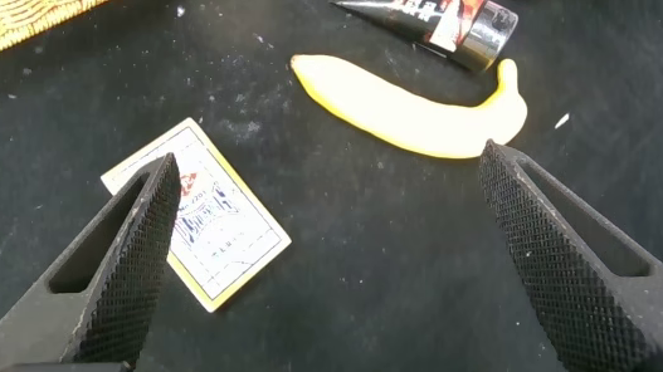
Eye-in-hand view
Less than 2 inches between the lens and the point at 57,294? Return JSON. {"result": false}
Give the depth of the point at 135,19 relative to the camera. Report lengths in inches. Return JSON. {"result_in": 10}
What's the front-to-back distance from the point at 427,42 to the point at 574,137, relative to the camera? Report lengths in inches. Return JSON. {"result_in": 2}
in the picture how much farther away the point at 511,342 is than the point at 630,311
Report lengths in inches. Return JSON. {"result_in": 9}
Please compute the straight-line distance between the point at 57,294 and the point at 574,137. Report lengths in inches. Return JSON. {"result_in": 15}
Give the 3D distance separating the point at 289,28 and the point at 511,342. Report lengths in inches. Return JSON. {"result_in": 11}
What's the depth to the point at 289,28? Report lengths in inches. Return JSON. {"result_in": 11}
